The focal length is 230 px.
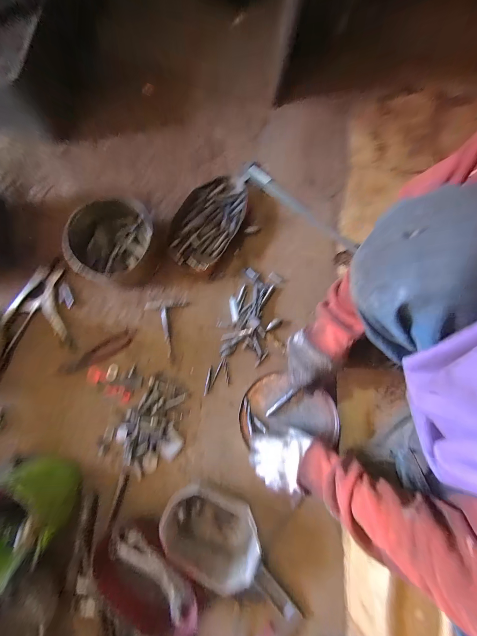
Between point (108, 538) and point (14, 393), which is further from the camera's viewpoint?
point (14, 393)

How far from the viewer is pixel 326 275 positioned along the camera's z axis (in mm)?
570

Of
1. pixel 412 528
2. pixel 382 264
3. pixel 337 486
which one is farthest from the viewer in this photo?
pixel 337 486

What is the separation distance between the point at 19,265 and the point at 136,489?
596 mm

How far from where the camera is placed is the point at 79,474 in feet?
1.570

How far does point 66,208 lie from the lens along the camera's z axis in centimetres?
58.6

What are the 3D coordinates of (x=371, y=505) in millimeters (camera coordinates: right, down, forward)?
(177, 249, 309)

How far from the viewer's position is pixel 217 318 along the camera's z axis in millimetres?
563

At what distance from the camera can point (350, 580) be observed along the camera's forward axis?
42.1 cm

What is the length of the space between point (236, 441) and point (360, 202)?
0.660 m

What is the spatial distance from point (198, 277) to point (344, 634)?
750 millimetres

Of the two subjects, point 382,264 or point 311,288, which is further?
point 311,288

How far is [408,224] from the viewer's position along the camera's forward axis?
0.182m

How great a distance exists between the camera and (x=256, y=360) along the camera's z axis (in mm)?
534

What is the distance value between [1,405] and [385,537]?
71.9 centimetres

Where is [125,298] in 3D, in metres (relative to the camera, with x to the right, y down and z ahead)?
(-0.274, -0.048, 0.563)

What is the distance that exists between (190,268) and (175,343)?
18.5cm

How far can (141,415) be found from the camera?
0.509 metres

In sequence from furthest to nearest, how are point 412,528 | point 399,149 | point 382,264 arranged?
point 399,149
point 412,528
point 382,264

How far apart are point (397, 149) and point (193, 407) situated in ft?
2.834

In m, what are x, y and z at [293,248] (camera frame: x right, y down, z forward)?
(0.140, -0.179, 0.598)

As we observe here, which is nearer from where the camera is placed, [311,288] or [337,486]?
[337,486]

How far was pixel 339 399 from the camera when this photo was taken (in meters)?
0.523
